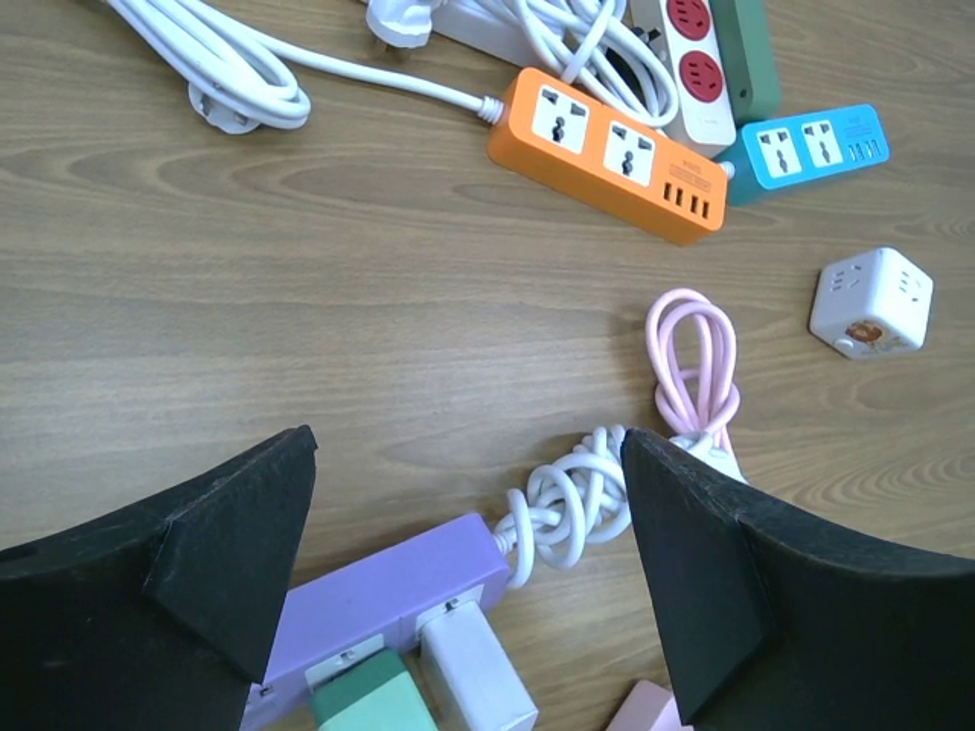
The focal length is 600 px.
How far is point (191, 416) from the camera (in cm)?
27.8
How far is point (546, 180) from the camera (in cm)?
36.7
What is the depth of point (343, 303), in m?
0.31
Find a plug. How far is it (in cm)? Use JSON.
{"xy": [780, 153], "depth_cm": 42.1}
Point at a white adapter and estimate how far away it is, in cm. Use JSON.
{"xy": [872, 308], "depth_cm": 40.4}
